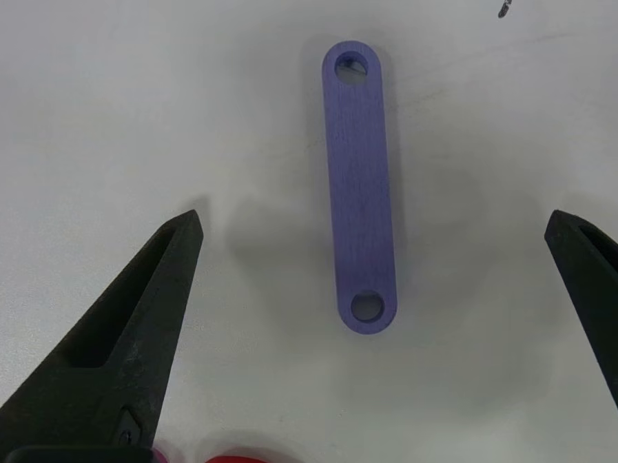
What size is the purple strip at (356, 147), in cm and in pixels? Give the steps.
Real size ≈ 8.8 cm
Edge pixels: (349, 40), (369, 334)
Size in pixels = √((369 − 349)² + (334 − 40)²) = 295 px
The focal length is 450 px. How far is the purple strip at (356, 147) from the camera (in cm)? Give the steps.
Depth = focal length × real size / size in pixels = 450 × 8.8 / 295 = 13.4 cm
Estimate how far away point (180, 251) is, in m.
0.106
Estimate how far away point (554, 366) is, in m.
0.141
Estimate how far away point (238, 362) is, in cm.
13.7
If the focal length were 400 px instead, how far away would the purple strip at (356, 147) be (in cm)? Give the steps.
Depth = focal length × real size / size in pixels = 400 × 8.8 / 295 = 11.9 cm
